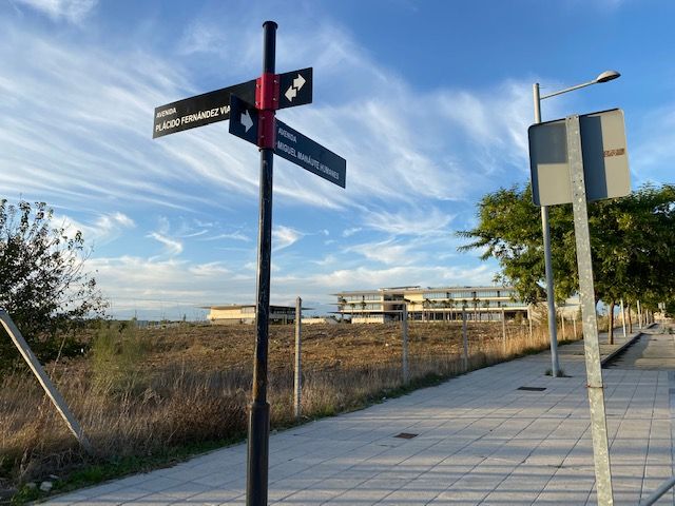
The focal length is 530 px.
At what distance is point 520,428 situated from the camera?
7.39m

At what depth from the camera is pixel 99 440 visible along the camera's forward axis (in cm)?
570

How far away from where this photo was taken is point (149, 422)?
251 inches

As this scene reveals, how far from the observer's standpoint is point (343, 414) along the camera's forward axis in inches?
332

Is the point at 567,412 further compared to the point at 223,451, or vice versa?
the point at 567,412

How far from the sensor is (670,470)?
5.28 m

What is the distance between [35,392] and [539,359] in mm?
14974

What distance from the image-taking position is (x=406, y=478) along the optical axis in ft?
16.9

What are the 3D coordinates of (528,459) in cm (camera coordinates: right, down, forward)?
(208, 224, 582)

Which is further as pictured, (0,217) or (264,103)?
(0,217)

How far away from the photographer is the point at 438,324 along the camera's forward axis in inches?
1957

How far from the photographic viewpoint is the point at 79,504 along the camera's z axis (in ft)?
14.5

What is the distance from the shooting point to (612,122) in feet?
10.9

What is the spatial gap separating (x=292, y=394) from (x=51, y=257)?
4.94 m

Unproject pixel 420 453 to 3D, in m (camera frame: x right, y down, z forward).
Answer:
(0.94, 2.28, 6.06)

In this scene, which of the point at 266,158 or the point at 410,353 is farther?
the point at 410,353

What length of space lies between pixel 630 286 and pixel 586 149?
53.9ft

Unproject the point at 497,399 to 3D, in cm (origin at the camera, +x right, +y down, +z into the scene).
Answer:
(299, 273, 1000)

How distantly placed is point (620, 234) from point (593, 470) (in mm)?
12756

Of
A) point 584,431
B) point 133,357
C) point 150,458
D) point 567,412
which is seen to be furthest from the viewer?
point 133,357

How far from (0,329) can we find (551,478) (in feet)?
26.9

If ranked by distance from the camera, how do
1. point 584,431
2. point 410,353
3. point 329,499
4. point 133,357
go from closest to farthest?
point 329,499 < point 584,431 < point 133,357 < point 410,353

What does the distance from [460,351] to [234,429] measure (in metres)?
13.3
